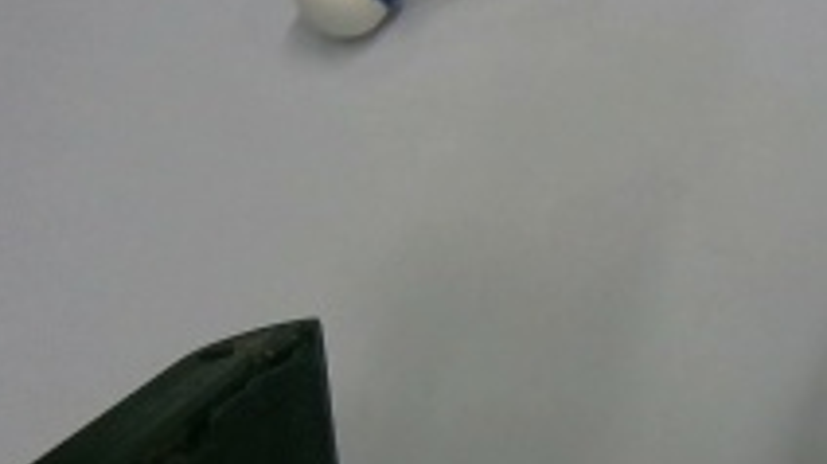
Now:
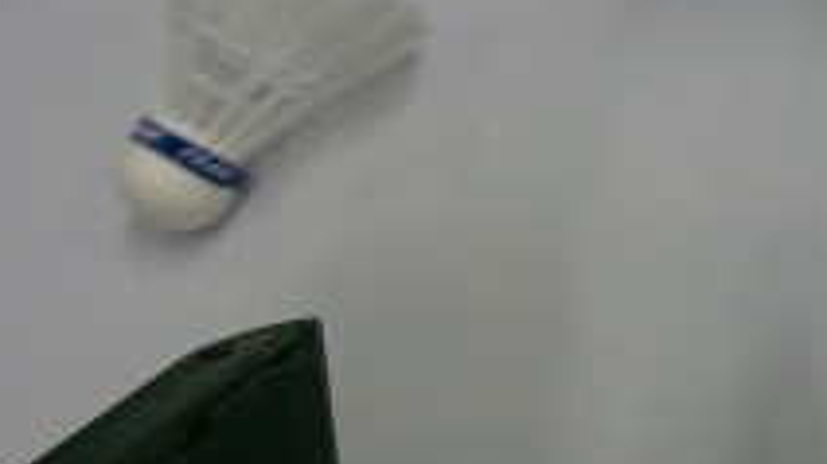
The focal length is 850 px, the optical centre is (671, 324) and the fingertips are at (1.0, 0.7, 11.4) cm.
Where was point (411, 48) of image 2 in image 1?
out of view
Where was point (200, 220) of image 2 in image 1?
[355, 29]
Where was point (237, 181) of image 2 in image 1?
out of view
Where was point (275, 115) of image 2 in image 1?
out of view
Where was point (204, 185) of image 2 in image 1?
out of view
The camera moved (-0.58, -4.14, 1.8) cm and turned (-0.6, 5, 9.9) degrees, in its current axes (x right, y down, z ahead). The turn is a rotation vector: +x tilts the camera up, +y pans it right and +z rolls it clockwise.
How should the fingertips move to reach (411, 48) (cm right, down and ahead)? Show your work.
Same point in image 1: out of view, so can't triangulate
Estimated depth ≈ 22.5 cm
Right of the camera = (x − centre x) × depth / focal length = (411 − 671) × 22.5 / 850 = -6.9 cm
Down from the camera = (y − centre y) × depth / focal length = (48 − 324) × 22.5 / 850 = -7.3 cm
Offset = (right, down, depth) − fingertips = (-6.9, -7.3, 22.5) − (1.0, 0.7, 11.4) = (-7.9, -8.0, 11.1) cm
Would the fingertips close on that exact spot? no
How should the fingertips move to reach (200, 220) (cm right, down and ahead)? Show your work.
Same point in image 1: (355, 29)
Lens distortion: small
Without the rotation = (355, 29) rotated by (0.6, -5, -9.9) degrees = (217, 75)
Disparity in y = 75 − 220 = -145 px
Pixels from centre = 75 − 324 = -249 px
Depth = (focal length × move down − pixels from centre × move ahead) / disparity = (850 × (-4.14) − (-249) × 1.8) / (-145) = (-3519 − (-448.2)) / (-145) = -3070.8 / (-145) = 21.2 cm
Right of the camera = (x − centre x) × depth / focal length = (200 − 671) × 21.2 / 850 = -11.7 cm
Down from the camera = (y − centre y) × depth / focal length = (220 − 324) × 21.2 / 850 = -2.6 cm
Offset = (right, down, depth) − fingertips = (-11.7, -2.6, 21.2) − (1.0, 0.7, 11.4) = (-12.7, -3.3, 9.8) cm
Would the fingertips close on that exact spot? no
